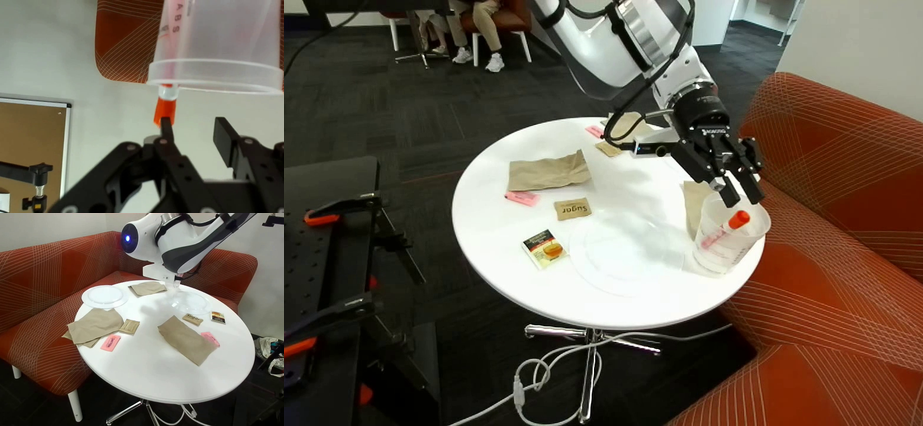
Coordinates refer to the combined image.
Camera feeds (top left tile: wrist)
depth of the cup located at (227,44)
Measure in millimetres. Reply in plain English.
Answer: From the lens, the cup located at (227,44) is about 111 millimetres away.
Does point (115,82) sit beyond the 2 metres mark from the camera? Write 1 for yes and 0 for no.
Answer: 0
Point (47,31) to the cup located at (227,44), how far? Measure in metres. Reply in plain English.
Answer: The Euclidean distance from point (47,31) to the cup located at (227,44) measures 1.128 metres.
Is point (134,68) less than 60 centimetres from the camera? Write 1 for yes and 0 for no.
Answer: 0
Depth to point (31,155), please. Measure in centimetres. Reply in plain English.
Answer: Relative to the camera, point (31,155) sits at a depth of 113.5 centimetres.
